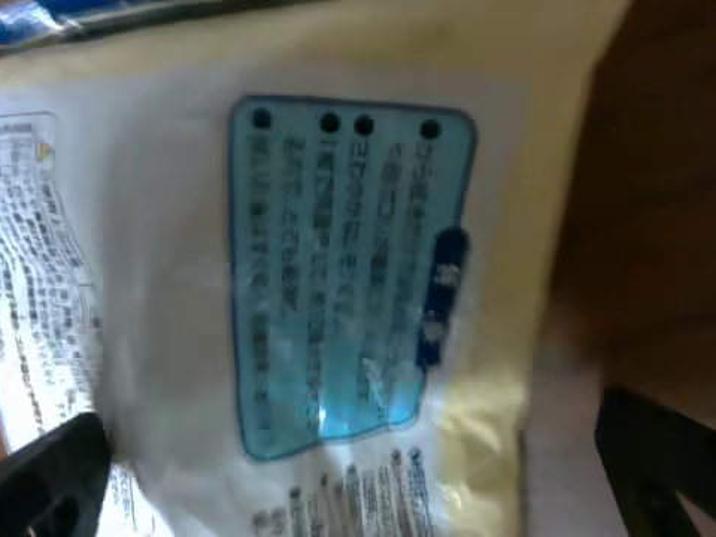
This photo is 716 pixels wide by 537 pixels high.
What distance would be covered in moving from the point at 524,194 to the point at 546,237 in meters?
0.010

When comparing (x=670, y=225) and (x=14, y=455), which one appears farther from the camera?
(x=670, y=225)

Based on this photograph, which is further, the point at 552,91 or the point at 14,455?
the point at 552,91

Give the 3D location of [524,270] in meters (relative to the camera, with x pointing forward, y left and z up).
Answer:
(0.100, -0.034, 0.000)

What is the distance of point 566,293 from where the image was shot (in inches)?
3.95

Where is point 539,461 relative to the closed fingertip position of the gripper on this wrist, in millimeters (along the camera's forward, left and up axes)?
(16, -45, -9)

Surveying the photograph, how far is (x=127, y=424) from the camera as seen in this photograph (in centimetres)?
9.9

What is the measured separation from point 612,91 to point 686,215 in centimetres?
2.7

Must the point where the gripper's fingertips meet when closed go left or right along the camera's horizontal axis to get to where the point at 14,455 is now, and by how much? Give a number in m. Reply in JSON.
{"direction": "left", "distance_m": 0.048}

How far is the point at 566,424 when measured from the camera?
10.7cm

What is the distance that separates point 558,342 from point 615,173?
3.6 centimetres

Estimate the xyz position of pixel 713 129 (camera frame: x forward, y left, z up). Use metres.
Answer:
(0.087, -0.063, 0.025)

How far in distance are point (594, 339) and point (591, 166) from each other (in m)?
0.035

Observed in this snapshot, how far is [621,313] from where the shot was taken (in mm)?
98

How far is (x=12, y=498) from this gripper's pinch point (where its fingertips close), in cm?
5.3

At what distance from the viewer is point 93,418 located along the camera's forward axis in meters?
0.085

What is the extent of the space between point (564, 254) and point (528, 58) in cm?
3.8

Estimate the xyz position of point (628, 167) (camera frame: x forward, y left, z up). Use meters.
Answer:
(0.092, -0.051, 0.019)

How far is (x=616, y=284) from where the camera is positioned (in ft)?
0.319

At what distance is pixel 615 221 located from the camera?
9.5cm

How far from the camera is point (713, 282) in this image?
92 millimetres

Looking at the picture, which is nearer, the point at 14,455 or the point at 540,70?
the point at 14,455

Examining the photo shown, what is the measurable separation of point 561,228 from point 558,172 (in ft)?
0.037

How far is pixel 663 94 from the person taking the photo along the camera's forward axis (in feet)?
0.288
